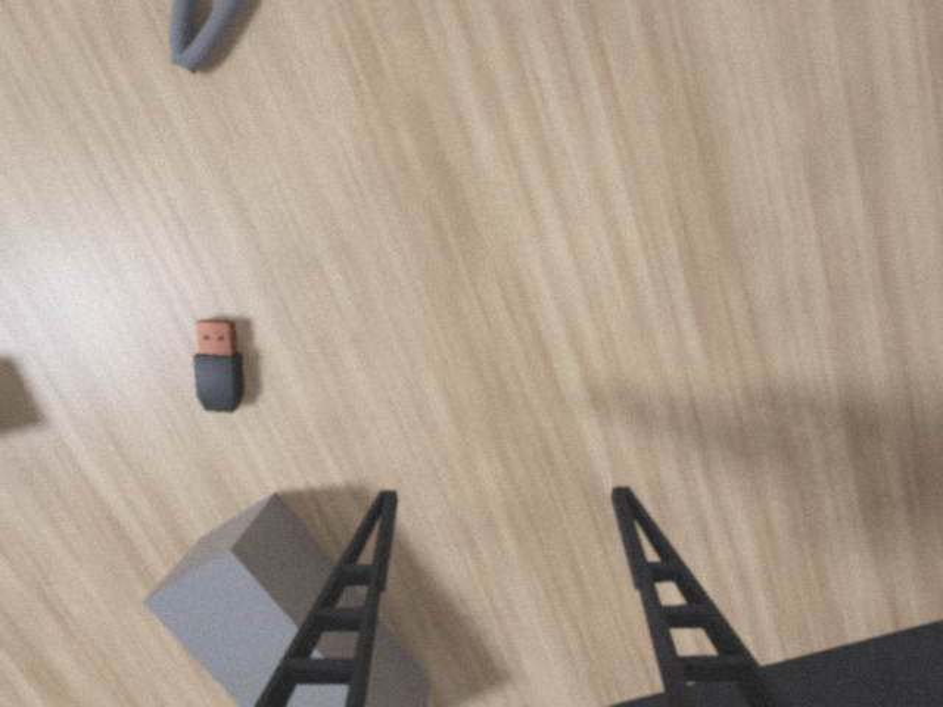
If the hand keeps moving straight where it points, how far until the fingertips are level with the plug at <218, 367> (cm)? Roughly is fine.
Answer: 6
How far should I advance the hand so its fingertips are level with the spot at pixel <663, 492> (cm)? Roughly is fine.
Answer: 4
left or right to line up w/ the plug at <218, 367>?
Answer: left
Operator question: is the block at <263, 609> to the gripper's left in this view? Yes or no?
Answer: Yes.
Give me the side offset to the spot at pixel <516, 666>, measured from the fingertips. Measure in cm. Roughly is fine. Use signs: + is right.
Answer: 1
